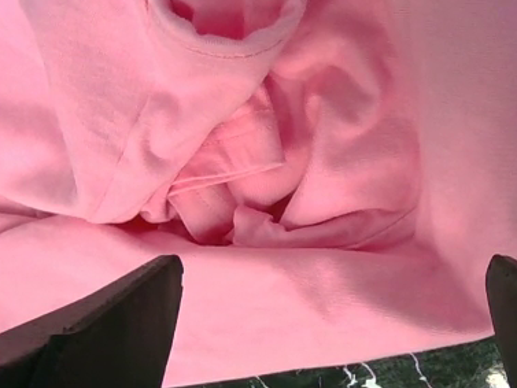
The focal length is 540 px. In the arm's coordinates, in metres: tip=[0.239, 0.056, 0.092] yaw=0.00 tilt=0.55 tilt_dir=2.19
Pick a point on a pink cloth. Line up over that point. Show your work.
Pink cloth: at (368, 93)
Spot straight below the gripper: (392, 180)
Gap right in the picture: about -0.011 m
Gap up in the picture: about 0.032 m
Picture right, in the arm's axes = (cos(yaw), sin(yaw)) = (cos(0.00), sin(0.00)) = (1.000, 0.000)
Picture up, in the arm's axes = (-sin(yaw), cos(yaw)) = (0.000, 1.000)
Move = gap right * picture right + gap up * picture up = -0.011 * (1.000, 0.000) + 0.032 * (0.000, 1.000) = (-0.011, 0.032) m
New position = tip + move = (0.239, 0.056) + (-0.011, 0.032) = (0.228, 0.088) m
Length of the move = sqrt((-0.011)^2 + 0.032^2) = 0.034 m
Lined up already (within 0.02 m)? 0.034 >= 0.02, so no
